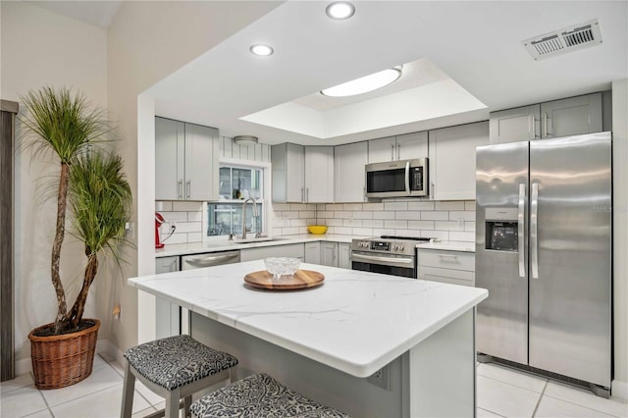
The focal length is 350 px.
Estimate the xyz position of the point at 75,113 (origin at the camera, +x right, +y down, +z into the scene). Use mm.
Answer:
(-1735, -695, 2523)

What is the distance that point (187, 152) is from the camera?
359 cm

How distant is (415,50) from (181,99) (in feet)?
6.13

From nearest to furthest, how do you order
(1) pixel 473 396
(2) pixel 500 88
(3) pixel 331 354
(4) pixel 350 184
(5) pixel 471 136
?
(3) pixel 331 354 → (1) pixel 473 396 → (2) pixel 500 88 → (5) pixel 471 136 → (4) pixel 350 184

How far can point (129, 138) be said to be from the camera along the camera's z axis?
2793mm

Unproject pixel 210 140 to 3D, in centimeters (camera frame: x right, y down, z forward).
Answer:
(-113, -74, 379)

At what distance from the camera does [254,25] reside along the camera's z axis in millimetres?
1712

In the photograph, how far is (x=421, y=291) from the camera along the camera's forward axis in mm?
1619

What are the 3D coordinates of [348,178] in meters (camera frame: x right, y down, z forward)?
(0.46, -0.41, 4.61)

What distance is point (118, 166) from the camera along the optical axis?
288cm

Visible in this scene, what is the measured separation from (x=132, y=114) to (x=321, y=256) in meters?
2.73

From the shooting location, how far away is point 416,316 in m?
1.24

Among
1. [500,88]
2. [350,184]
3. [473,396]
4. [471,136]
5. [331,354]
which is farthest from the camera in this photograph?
[350,184]

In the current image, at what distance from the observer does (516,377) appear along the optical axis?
269cm

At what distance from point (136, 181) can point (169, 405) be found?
1.83 m

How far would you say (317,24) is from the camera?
1706 millimetres

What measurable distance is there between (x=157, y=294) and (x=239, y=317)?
613 millimetres

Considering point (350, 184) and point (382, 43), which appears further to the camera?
point (350, 184)

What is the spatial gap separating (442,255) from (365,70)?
202 centimetres

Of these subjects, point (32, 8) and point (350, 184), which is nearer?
point (32, 8)

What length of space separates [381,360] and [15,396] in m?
2.82

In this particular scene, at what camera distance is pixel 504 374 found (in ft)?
8.98

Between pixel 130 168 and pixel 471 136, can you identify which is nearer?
pixel 130 168
